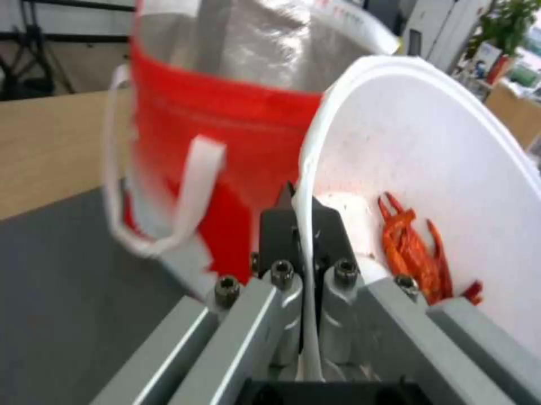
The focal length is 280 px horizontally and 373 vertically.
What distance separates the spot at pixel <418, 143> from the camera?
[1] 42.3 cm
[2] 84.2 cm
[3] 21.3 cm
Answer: 3
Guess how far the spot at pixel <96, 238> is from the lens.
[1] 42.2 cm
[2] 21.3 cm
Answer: 1
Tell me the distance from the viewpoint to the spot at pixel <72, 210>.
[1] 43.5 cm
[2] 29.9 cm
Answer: 1
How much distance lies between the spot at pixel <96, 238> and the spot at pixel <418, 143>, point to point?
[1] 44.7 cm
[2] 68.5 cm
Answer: 1
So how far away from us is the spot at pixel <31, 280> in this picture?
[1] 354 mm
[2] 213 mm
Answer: 1
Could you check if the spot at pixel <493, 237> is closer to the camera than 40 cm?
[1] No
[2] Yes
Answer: 2
